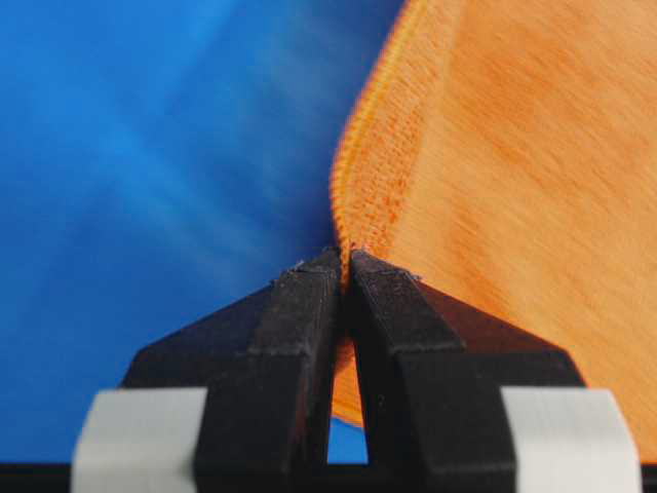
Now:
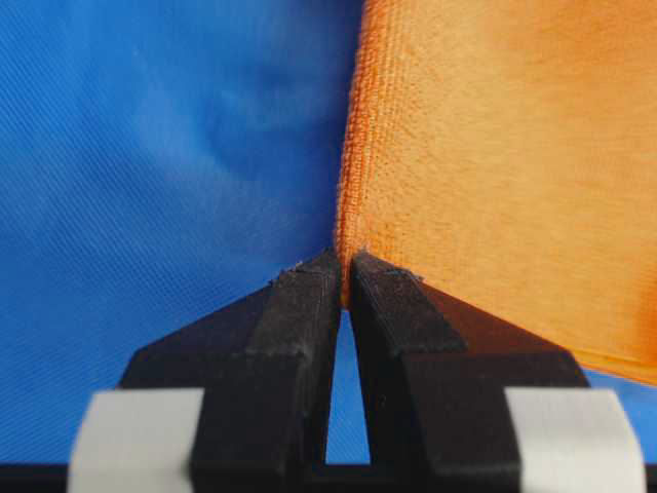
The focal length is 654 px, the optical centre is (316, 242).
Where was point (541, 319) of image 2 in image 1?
out of view
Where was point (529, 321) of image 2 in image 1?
out of view
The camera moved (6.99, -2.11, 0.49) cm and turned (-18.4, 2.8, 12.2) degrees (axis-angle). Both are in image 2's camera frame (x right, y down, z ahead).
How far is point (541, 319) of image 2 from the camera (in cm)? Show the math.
Match in image 1: out of view, so can't triangulate
Estimated depth ≈ 19.5 cm
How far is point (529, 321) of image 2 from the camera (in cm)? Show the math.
Match in image 1: out of view, so can't triangulate
Estimated depth ≈ 19.5 cm
